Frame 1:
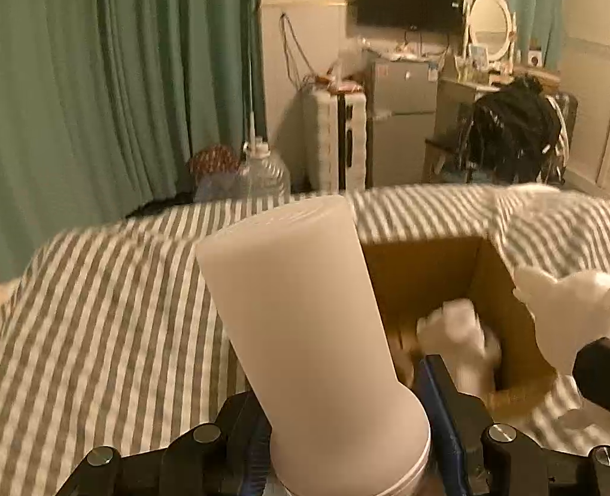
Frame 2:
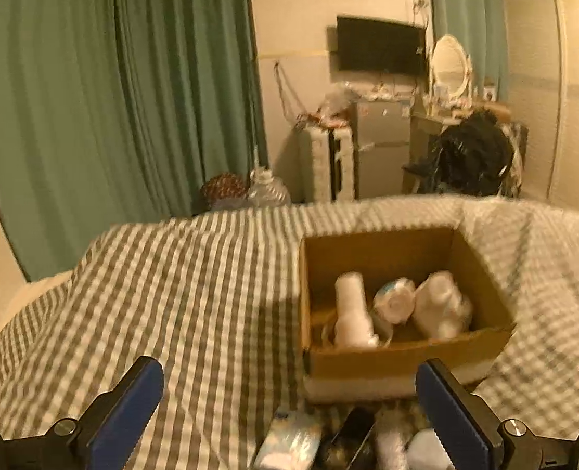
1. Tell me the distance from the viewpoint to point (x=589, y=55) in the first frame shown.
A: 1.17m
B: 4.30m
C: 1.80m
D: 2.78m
C
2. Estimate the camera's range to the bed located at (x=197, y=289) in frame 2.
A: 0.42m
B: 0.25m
A
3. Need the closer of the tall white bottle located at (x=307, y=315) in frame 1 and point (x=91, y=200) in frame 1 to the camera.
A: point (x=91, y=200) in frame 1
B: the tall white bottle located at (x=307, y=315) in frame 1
B
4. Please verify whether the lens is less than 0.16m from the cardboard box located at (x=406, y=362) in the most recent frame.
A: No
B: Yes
A
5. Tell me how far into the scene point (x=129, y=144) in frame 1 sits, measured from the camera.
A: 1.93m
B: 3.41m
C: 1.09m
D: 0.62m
A
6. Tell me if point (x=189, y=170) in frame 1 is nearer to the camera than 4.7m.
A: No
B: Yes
B
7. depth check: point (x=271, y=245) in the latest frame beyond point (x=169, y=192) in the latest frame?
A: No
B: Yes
A
